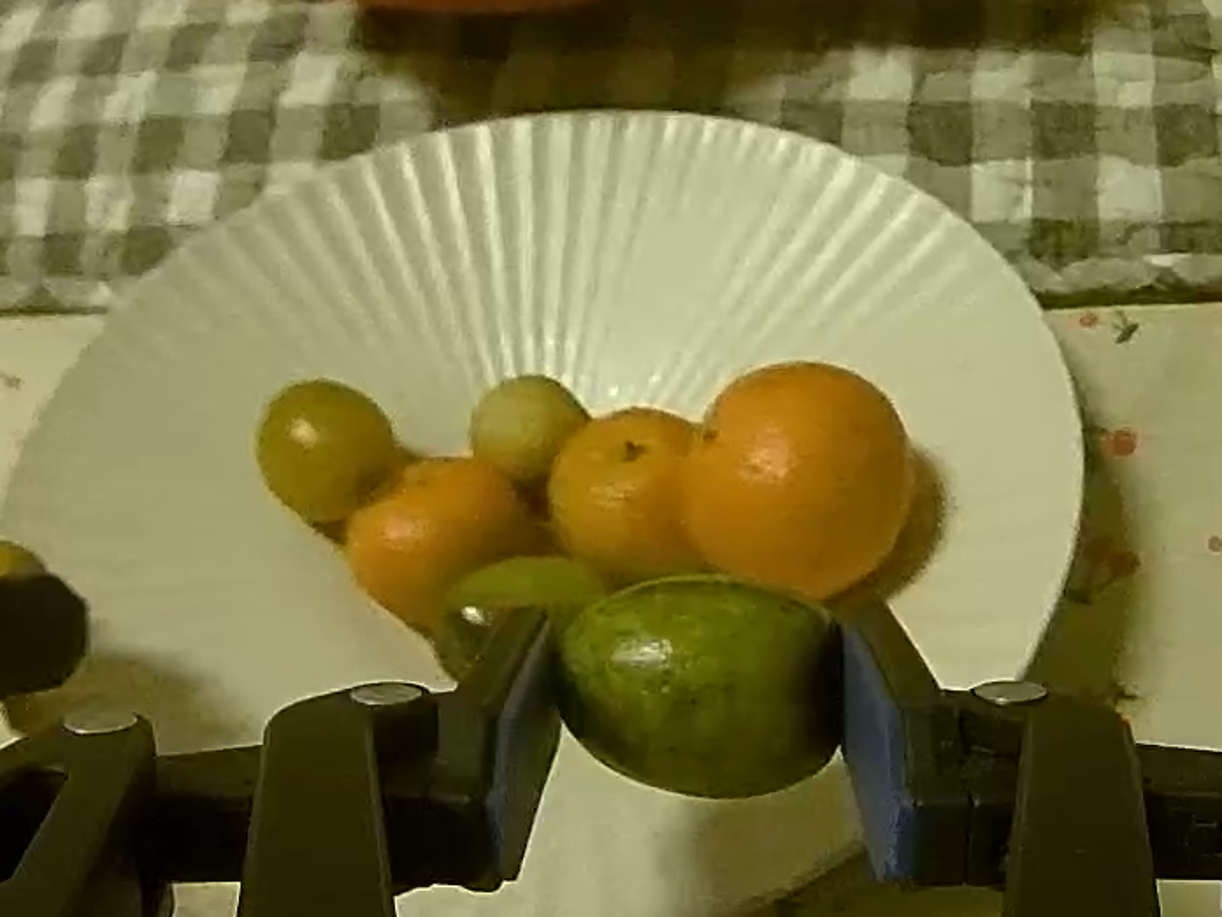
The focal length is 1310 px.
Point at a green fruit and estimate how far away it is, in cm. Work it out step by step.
Position in the image: (703, 685)
Opposite edges: (700, 575), (700, 798)
Size in pixels = 798 − 575 = 223 px
True size ≈ 2.2 cm
Depth = focal length × true size / size in pixels = 1310 × 2.2 / 223 = 12.9 cm
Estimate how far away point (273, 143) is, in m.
0.335
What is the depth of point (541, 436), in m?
0.257
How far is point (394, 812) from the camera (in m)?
0.092
